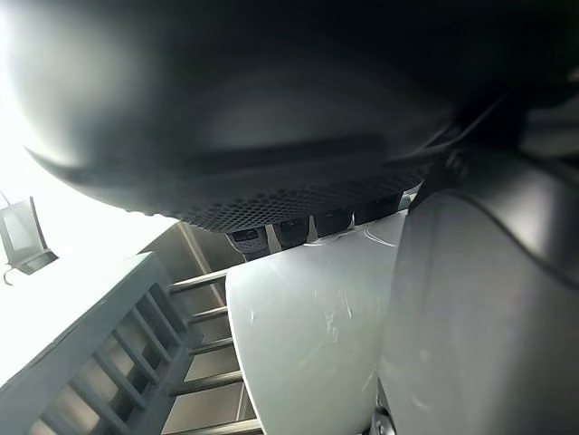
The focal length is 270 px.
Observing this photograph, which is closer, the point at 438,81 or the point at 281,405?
the point at 438,81

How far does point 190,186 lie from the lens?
6.7 centimetres

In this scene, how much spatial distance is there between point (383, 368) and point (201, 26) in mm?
94

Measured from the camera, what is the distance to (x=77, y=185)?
6.5 cm

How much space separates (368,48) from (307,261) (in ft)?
0.226

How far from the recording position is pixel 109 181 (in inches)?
2.46

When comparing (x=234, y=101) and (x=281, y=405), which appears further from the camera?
(x=281, y=405)

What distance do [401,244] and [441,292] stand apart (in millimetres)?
19

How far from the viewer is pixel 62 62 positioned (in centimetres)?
4.4

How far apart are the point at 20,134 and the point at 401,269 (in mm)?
94

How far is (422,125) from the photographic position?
0.197ft

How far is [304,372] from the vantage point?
0.088 m

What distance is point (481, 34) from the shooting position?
4.7 centimetres

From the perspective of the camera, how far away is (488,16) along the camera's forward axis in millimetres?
45

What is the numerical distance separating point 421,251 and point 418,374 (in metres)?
0.032

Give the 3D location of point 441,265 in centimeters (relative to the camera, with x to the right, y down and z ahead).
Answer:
(3.3, 0.9, 6.5)

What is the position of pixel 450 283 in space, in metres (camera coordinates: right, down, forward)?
(0.034, 0.012, 0.062)

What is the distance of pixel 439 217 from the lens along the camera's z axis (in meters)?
0.066

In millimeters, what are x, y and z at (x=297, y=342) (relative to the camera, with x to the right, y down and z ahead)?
(-2, 37, 90)

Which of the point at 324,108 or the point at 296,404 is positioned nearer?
the point at 324,108
